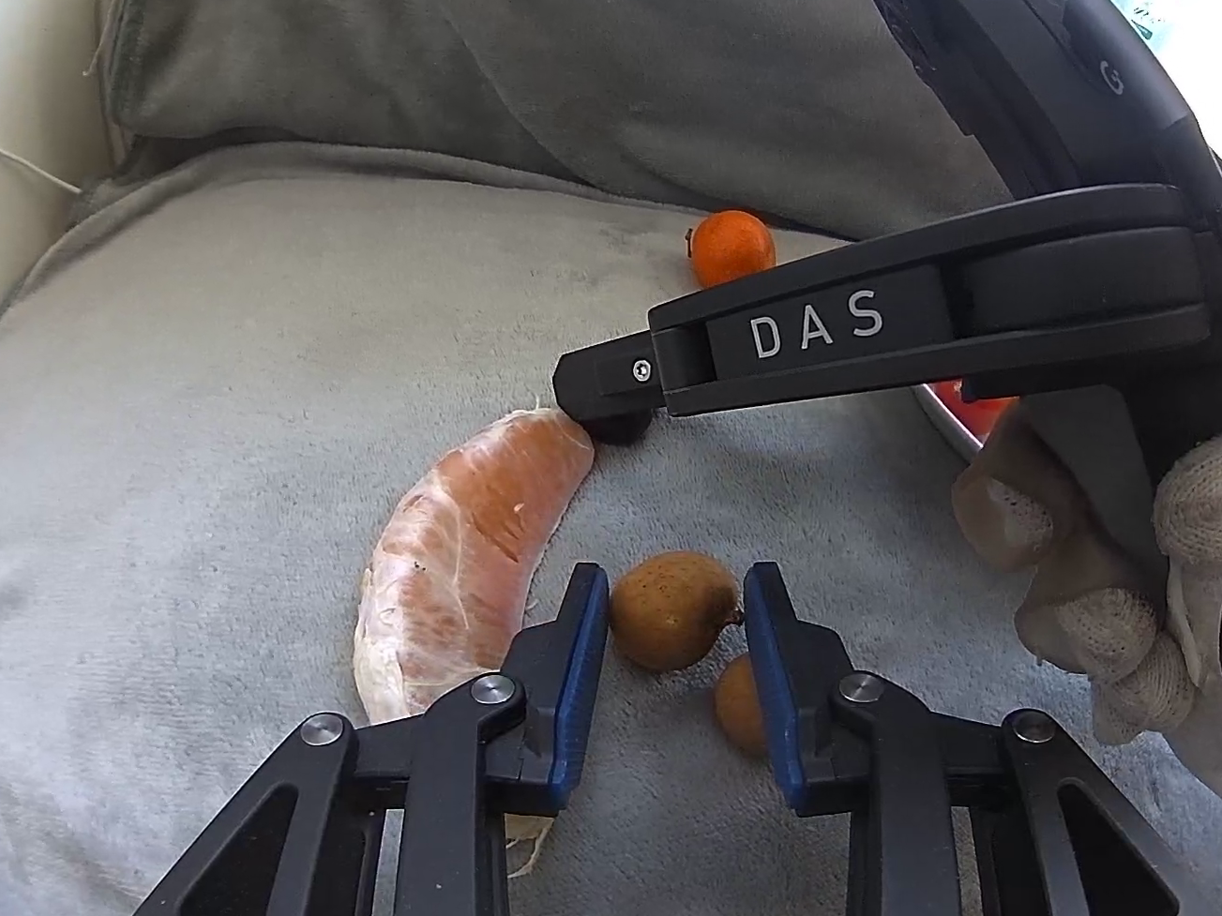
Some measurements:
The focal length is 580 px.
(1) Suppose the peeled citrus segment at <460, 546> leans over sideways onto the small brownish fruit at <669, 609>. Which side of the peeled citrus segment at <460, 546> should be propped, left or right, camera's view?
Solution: right
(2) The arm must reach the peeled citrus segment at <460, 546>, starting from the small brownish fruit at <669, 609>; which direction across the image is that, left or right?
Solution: left
